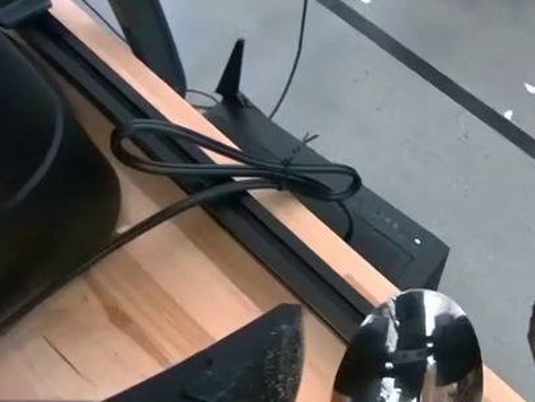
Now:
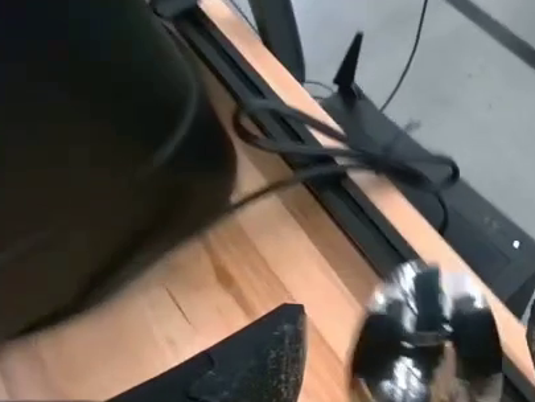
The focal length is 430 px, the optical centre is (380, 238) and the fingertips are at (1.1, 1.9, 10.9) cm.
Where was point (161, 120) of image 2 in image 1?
[32, 149]
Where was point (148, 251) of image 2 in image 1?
[21, 297]
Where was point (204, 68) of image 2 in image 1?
[65, 83]
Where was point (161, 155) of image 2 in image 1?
[32, 182]
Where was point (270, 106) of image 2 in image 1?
[153, 125]
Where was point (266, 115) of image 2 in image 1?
[150, 136]
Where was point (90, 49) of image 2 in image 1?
out of view
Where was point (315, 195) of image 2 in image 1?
[214, 216]
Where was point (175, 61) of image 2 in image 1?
[33, 79]
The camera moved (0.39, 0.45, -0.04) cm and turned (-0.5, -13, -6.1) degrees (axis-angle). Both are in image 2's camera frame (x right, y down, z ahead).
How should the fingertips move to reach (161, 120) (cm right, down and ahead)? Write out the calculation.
Match in image 1: (32, 149)
Lens distortion: too large to triangulate
Depth ≈ 17.5 cm
Right of the camera = (x - centre x) · depth / focal length = (161 - 380) · 17.5 / 430 = -8.9 cm
Down from the camera = (y - centre y) · depth / focal length = (120 - 238) · 17.5 / 430 = -4.8 cm
Offset = (right, down, depth) - fingertips = (-8.9, -4.8, 17.5) - (1.1, 1.9, 10.9) = (-10.0, -6.7, 6.6) cm
Between the fingers? no
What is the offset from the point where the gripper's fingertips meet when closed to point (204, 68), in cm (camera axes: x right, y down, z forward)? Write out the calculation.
Match in image 1: (65, 83)
Lens distortion: small
With the camera's turn undone = (65, 83) rotated by (0.5, 13, 6.1) degrees = (210, 73)
Parallax in x = 210 - 204 = 6 px, too small to triangulate
Depth ≈ 27.0 cm
Right of the camera ≈ -11.2 cm
Down from the camera ≈ -10.8 cm
Offset = (right, down, depth) - fingertips = (-11.2, -10.8, 27.0) - (1.1, 1.9, 10.9) = (-12.3, -12.7, 16.1) cm
Between the fingers? no
